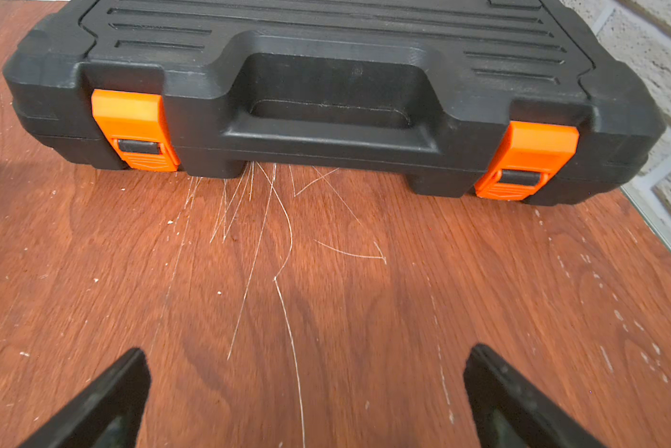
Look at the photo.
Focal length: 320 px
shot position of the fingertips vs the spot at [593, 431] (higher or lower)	higher
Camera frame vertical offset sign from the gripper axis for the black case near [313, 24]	up
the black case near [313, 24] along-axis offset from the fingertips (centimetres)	15.2
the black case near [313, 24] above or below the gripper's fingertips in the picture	above
